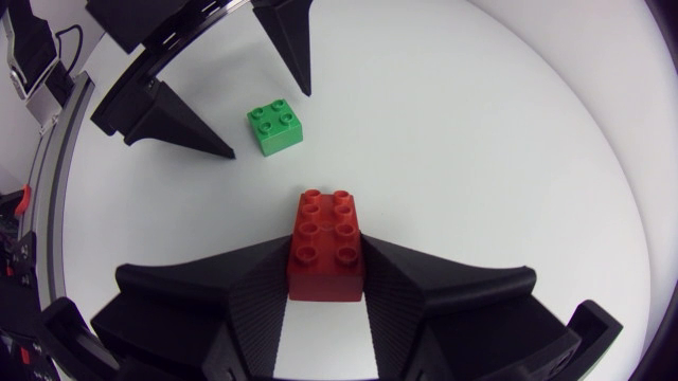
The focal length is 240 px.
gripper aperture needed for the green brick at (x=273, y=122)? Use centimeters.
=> 3.0 cm
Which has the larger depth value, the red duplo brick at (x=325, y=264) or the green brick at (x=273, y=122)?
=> the green brick
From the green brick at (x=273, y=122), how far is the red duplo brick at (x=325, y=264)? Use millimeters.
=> 110 mm
